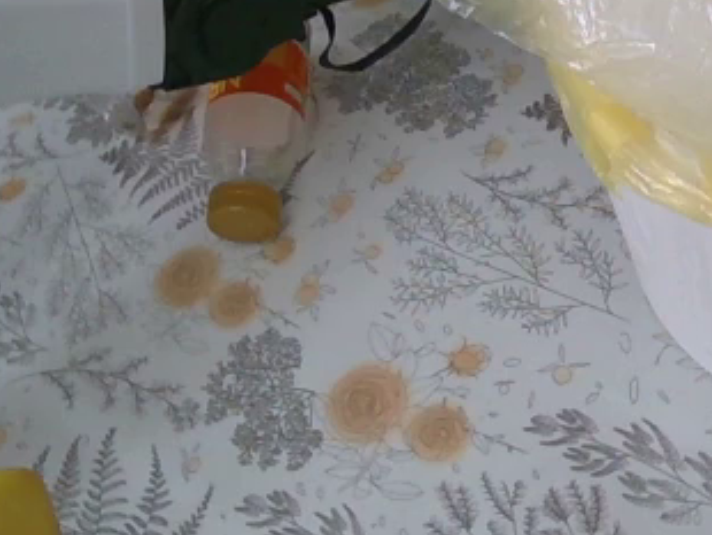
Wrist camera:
Question: Of the spot at (393, 336) and the spot at (63, 175), which lies nearer to the camera?
Answer: The closer one is the spot at (393, 336).

Question: Say how far the spot at (180, 70) is from the spot at (63, 175). Round it.
Answer: I get 9 inches.

Question: Estimate the camera's range to the spot at (299, 76). Round it.
Answer: 22 inches, roughly.

Question: When you look at this picture and think about how far things are from the camera, which would you say is nearer, the spot at (409, 191) or the spot at (504, 515)?
Answer: The spot at (504, 515), by the look of it.

Question: Who is nearer to the camera, the spot at (180, 70) or the spot at (253, 115)?
Answer: The spot at (180, 70) is closer to the camera.

